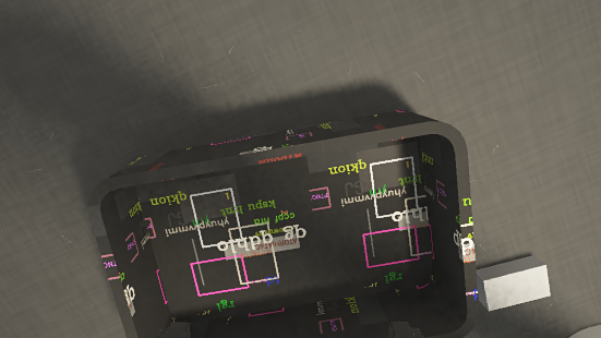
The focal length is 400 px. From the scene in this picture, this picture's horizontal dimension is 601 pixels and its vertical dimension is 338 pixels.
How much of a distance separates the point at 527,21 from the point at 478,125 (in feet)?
0.262

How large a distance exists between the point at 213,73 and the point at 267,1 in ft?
0.209

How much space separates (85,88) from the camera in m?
0.287

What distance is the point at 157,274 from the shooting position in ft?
1.042

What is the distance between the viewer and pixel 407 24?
0.289m

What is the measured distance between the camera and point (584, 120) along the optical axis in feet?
1.028

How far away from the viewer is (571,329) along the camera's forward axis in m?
0.358

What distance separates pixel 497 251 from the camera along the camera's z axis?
13.25 inches

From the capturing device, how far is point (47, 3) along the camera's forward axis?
27.2 centimetres

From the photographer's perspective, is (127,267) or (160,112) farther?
(160,112)

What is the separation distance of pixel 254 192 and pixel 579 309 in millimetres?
295

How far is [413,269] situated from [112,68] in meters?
0.281

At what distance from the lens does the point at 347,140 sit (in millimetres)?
241

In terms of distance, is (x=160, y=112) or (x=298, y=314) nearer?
(x=160, y=112)

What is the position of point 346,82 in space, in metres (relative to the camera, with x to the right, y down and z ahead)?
(0.033, -0.064, 0.296)

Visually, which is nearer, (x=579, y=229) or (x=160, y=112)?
(x=160, y=112)

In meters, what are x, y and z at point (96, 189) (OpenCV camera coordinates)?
(-0.125, 0.012, 0.240)
